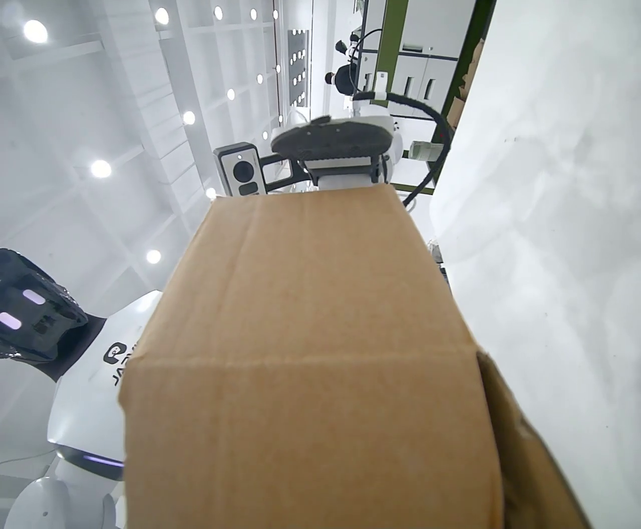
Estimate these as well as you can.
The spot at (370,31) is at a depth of 1.2 metres.
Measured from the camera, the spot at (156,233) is 3.9 metres away.
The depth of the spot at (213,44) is 4.0 metres.
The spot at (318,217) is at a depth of 0.1 metres.
